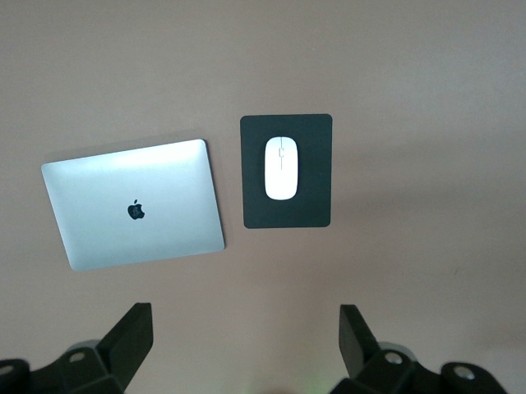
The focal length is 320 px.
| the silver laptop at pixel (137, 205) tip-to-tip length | 30.3 centimetres |
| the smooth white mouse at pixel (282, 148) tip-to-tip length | 11.3 centimetres |
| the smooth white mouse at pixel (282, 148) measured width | 5.9 centimetres |
